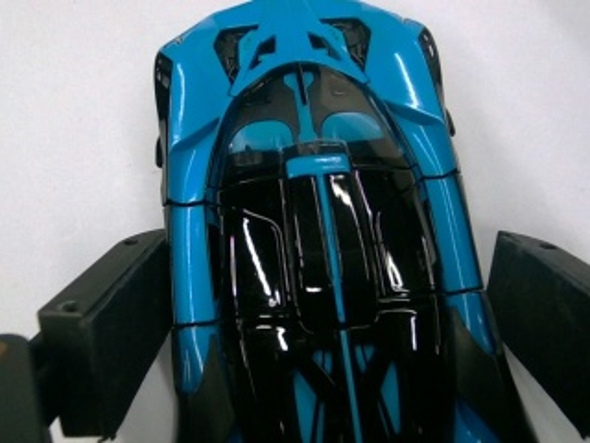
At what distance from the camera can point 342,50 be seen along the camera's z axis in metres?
0.085

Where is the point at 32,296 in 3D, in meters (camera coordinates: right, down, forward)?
(-0.069, 0.020, 0.103)

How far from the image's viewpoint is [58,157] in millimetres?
113

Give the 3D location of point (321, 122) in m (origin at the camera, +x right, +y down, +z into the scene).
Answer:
(0.005, -0.020, 0.079)

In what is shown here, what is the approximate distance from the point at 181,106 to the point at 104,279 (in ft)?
0.123

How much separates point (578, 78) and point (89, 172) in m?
0.147

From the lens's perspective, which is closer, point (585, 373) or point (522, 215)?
point (585, 373)

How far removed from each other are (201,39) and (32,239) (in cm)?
7.1

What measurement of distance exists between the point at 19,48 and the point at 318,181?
0.114m

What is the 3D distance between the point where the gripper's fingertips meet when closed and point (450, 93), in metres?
0.060

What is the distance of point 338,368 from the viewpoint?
65 millimetres

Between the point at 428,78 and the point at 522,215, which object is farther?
the point at 522,215

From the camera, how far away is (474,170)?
0.371 feet

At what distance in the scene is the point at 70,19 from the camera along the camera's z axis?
12.6 centimetres

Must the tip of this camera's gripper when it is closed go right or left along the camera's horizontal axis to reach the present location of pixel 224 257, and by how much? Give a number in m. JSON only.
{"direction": "left", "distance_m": 0.021}

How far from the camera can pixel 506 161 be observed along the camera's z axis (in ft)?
0.373

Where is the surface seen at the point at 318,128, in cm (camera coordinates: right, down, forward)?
(0.5, -1.8, 7.9)

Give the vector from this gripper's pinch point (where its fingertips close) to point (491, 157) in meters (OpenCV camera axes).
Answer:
(0.048, -0.025, 0.002)

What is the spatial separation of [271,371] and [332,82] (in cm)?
5.7

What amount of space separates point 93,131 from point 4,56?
4.1 cm

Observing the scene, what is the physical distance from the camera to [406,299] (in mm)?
69

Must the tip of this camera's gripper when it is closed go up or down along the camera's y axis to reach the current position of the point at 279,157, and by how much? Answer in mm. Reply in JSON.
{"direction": "up", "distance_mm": 18}

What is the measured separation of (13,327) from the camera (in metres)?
0.101

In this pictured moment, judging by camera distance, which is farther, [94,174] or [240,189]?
[94,174]

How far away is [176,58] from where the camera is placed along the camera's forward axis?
0.273ft
